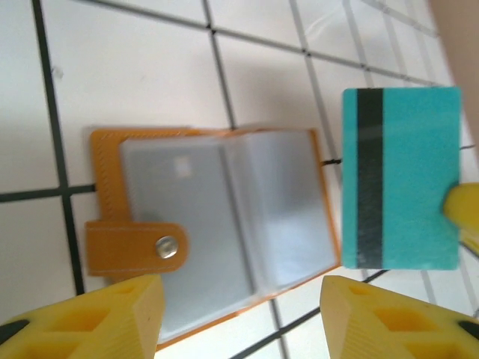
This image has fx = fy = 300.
> how far till the fingertips are even with the holder near column 209, row 224
Approximately 6 cm.
> aim check on the holder near column 209, row 224, tolerance 1 cm
True or false?
False.
